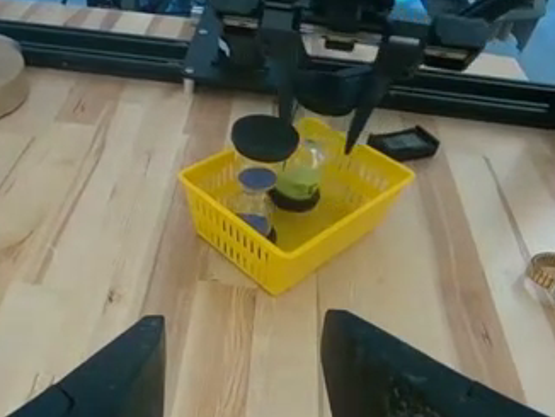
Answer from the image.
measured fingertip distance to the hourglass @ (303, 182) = 0.344 m
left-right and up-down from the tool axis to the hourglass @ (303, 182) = 0.072 m right, 0.053 m down
